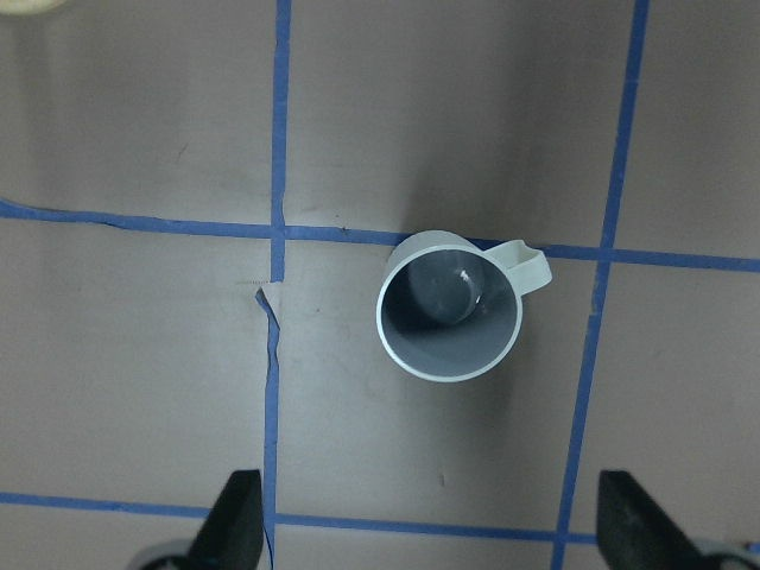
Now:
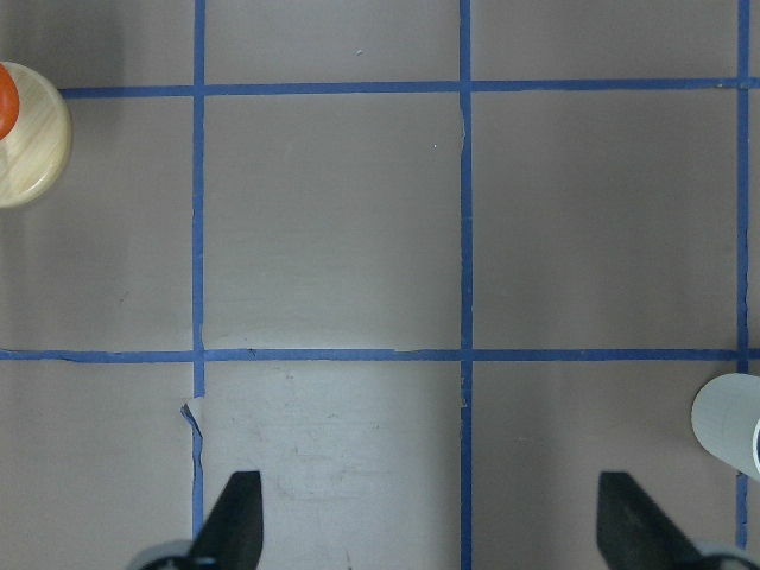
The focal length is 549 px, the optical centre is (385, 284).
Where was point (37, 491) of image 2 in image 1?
[78, 377]
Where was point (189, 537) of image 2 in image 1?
[259, 436]
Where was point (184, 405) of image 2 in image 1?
[259, 290]
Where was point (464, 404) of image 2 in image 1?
[595, 311]
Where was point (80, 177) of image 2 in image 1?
out of view
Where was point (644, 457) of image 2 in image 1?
out of view
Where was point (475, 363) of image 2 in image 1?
[613, 265]
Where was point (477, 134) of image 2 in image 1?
out of view
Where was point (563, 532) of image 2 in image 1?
[676, 453]
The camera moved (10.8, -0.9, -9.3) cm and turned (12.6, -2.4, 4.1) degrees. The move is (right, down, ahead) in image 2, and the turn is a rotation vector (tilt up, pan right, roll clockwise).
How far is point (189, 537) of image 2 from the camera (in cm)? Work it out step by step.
Same point in image 1: (259, 436)
Lens distortion: small
Without the rotation = (259, 436) rotated by (-12.6, 2.4, -4.1) degrees = (289, 584)
Shift in x = 289 - 189 = 100 px
Pixels from centre = 289 - 385 = -96 px
Depth = (focal length · move right - pixels from centre · move ahead) / shift = (549 · 10.8 - (-96) · (-9.3)) / 100 = (5929.2 - 892.8) / 100 = 5036.4 / 100 = 50.4 cm
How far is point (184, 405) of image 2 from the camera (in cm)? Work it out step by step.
Same point in image 1: (259, 290)
Lens distortion: small
Without the rotation = (259, 290) rotated by (-12.6, 2.4, -4.1) degrees = (285, 421)
Shift in x = 285 - 184 = 101 px
Pixels from centre = 285 - 385 = -100 px
Depth = (focal length · move right - pixels from centre · move ahead) / shift = (549 · 10.8 - (-100) · (-9.3)) / 101 = (5929.2 - 930) / 101 = 4999.2 / 101 = 49.5 cm
